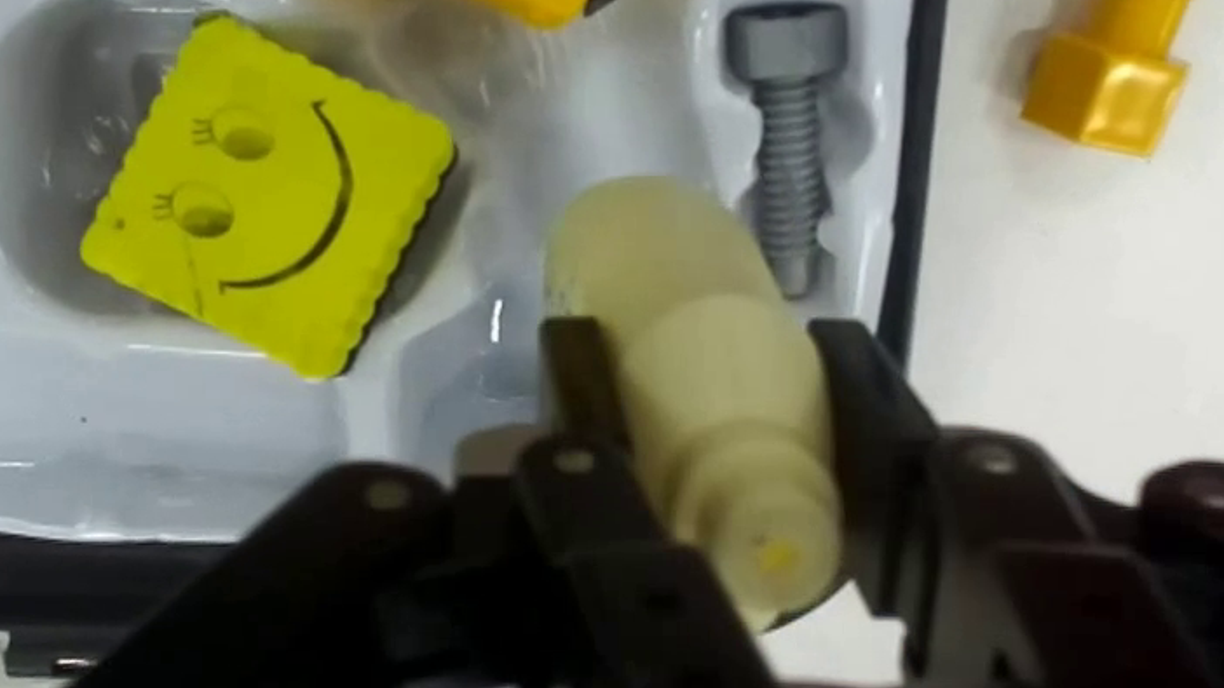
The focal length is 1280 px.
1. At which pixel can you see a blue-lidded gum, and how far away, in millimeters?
I'd need a view that shows the blue-lidded gum, and this one doesn't.
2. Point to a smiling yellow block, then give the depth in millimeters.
x=264, y=202, 219 mm
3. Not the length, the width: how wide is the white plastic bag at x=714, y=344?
I don't see a white plastic bag.
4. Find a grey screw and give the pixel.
x=788, y=122
